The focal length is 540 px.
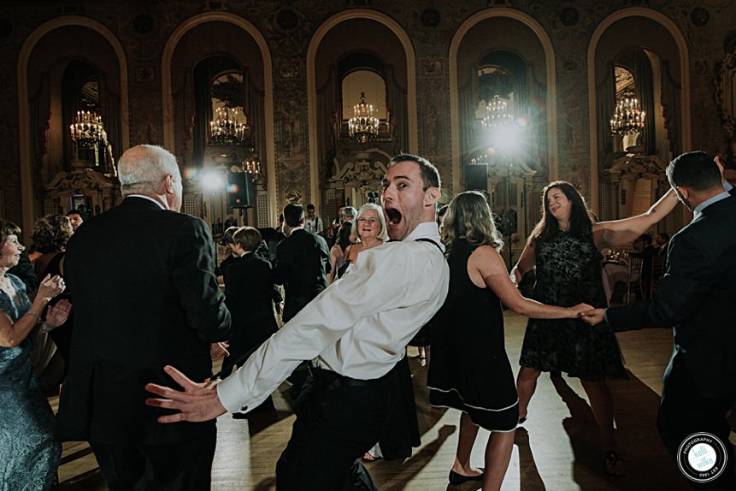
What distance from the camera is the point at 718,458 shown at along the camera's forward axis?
2207 mm

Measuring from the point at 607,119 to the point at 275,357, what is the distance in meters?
14.3

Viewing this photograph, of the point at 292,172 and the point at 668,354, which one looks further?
the point at 292,172

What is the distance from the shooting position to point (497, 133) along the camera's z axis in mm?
13609

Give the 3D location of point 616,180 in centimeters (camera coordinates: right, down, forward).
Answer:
(621, -163, 1348)

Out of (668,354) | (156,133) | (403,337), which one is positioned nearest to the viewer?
(403,337)

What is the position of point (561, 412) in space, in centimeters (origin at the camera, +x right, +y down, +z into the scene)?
(154, 134, 432)

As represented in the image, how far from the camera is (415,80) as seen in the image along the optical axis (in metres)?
13.4

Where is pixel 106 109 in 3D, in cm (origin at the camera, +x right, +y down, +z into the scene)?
(-645, -336, 1330)

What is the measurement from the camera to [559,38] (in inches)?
533

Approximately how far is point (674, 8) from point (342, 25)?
8318 mm

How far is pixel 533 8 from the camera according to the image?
535 inches

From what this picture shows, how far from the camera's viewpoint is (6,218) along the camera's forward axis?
13.2m

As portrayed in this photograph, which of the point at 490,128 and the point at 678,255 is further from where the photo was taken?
the point at 490,128

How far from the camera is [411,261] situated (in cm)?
164

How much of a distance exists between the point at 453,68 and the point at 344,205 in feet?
14.3

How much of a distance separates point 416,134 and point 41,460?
1179cm

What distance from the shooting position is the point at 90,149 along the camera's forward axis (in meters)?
14.9

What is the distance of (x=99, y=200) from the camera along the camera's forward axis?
13531 mm

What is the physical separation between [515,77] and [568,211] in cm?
1389

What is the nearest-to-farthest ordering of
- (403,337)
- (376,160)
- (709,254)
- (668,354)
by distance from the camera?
(403,337) → (709,254) → (668,354) → (376,160)

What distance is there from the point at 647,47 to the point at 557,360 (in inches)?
509
